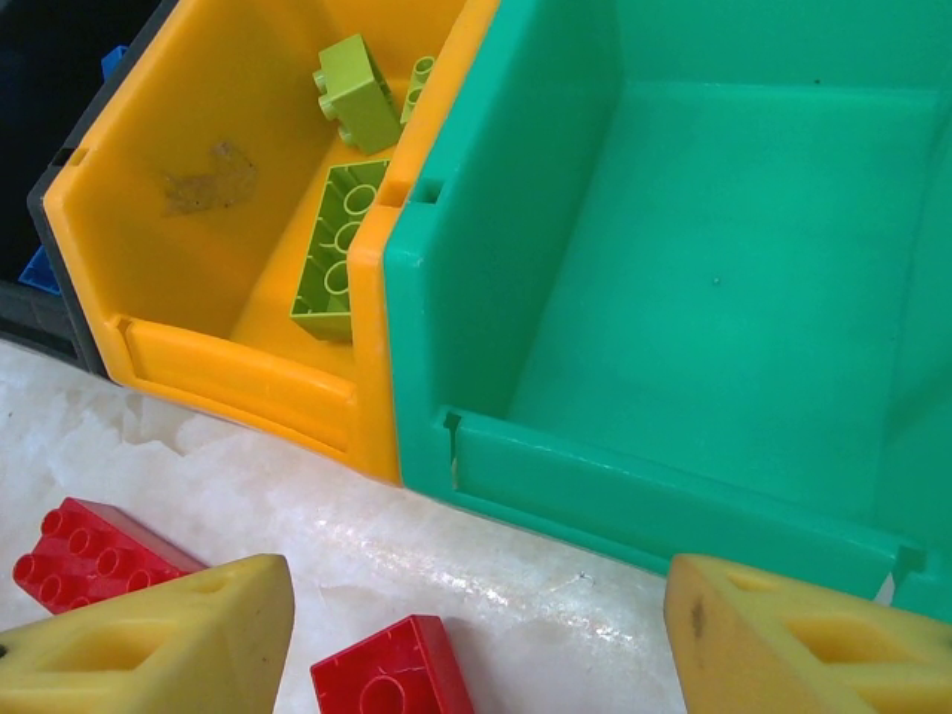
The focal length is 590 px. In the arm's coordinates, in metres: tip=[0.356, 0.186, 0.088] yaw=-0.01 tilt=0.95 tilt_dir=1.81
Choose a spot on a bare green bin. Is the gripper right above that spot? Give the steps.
Bare green bin: pixel (714, 296)
Spot straight below the gripper: (570, 610)
Gap right in the image ~ 0.052 m
Gap up in the image ~ 0.086 m
Image right, in the arm's axes = (cos(yaw), sin(yaw)) = (cos(-0.01), sin(-0.01)) = (1.000, -0.010)
Image up, in the arm's axes = (-sin(yaw), cos(yaw)) = (0.010, 1.000)
Move = gap right * image right + gap up * image up = 0.052 * (1.000, -0.010) + 0.086 * (0.010, 1.000) = (0.053, 0.085) m
New position = tip + move = (0.356, 0.186) + (0.053, 0.085) = (0.409, 0.271) m
Length of the move = sqrt(0.053**2 + 0.085**2) = 0.100 m
Lined up (within 0.02 m)? 0.100 >= 0.02, so no
